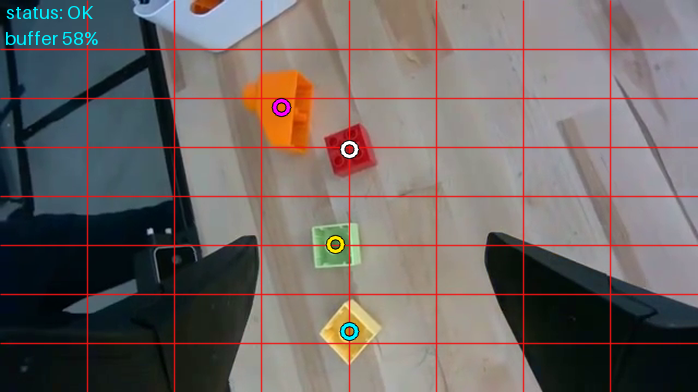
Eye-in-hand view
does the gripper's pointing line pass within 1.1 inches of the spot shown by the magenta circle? no
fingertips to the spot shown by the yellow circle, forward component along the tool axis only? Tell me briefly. About 5.8 inches.
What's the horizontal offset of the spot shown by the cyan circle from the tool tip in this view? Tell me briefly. Estimate: 0.4 inches to the left.
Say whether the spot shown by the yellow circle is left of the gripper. yes
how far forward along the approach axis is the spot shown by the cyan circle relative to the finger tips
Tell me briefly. About 4.5 inches, forward only.
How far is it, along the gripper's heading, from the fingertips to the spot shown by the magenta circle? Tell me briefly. Approx. 7.8 inches.
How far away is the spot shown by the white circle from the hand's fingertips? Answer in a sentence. Distance is 6.9 inches.
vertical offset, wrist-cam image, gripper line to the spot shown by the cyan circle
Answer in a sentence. Moving 5.2 inches down aligns it.
